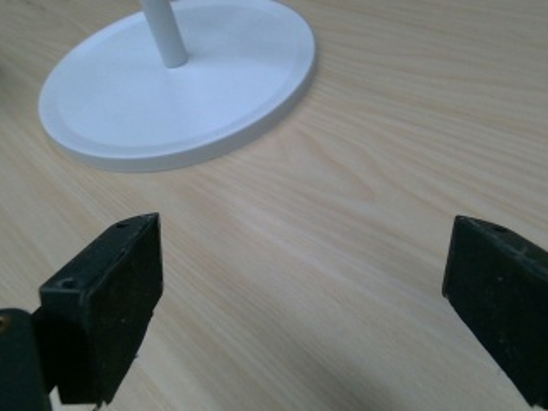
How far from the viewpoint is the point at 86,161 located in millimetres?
232

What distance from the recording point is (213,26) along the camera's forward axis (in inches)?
12.06

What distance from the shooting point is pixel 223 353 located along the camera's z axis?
0.154 metres

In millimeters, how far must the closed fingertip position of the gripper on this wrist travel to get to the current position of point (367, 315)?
68

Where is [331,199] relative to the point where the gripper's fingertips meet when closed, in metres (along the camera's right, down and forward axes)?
(0.023, -0.010, 0.084)

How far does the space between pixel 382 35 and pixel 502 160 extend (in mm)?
143

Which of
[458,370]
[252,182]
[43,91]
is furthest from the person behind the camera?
[43,91]

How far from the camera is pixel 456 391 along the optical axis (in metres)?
0.136

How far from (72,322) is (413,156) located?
18.9cm

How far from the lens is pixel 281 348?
0.152m

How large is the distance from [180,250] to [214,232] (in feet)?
0.064

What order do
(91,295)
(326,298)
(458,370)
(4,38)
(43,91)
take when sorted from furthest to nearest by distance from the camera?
(4,38)
(43,91)
(326,298)
(458,370)
(91,295)

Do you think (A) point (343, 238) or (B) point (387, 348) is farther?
(A) point (343, 238)

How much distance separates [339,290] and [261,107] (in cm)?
12.6

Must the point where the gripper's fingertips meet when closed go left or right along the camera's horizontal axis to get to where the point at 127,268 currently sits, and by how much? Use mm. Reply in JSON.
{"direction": "left", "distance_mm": 37}

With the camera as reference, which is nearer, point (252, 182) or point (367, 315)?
point (367, 315)

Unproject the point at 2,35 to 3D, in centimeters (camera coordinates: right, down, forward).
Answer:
(-27.6, -17.4, 37.0)

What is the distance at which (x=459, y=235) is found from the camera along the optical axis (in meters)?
0.092

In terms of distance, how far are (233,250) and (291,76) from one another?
5.16 inches

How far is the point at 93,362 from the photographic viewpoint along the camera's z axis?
2.56 inches

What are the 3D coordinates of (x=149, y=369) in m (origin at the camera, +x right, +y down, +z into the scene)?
(-0.052, 0.068, 0.153)

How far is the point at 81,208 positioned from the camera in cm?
21.3

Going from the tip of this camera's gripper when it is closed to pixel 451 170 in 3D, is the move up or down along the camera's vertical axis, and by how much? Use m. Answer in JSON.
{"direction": "up", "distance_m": 0.025}

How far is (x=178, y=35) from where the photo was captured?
10.35 inches

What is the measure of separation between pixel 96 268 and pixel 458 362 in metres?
0.135

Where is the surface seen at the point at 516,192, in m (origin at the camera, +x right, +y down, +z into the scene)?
(0.119, -0.006, 0.185)

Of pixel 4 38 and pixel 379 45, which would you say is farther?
pixel 4 38
